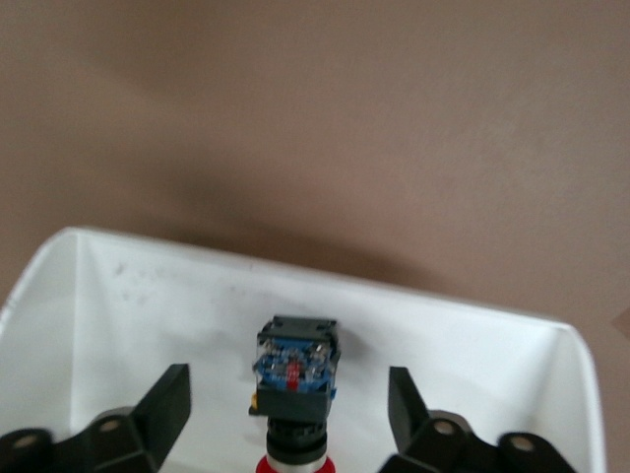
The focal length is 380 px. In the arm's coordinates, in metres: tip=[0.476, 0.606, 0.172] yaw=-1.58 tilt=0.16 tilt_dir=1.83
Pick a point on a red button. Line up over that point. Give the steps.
Red button: at (295, 380)
Going straight down, the gripper lands at: (297, 364)
Error right in the picture ~ 0.000 m
Error up in the picture ~ -0.007 m
Picture right, in the arm's axes = (cos(yaw), sin(yaw)) = (cos(-1.58), sin(-1.58)) = (-0.009, -1.000)
Picture up, in the arm's axes = (-sin(yaw), cos(yaw)) = (1.000, -0.009)
Move = error right * picture right + error up * picture up = 0.000 * (-0.009, -1.000) + (-0.007) * (1.000, -0.009) = (-0.007, 0.000) m
New position = tip + move = (0.476, 0.606) + (-0.007, 0.000) = (0.469, 0.606) m
Distance to move = sqrt((-0.007)**2 + 0.000**2) = 0.007 m
Lined up before moving (within 0.02 m)? 0.007 < 0.02, so yes
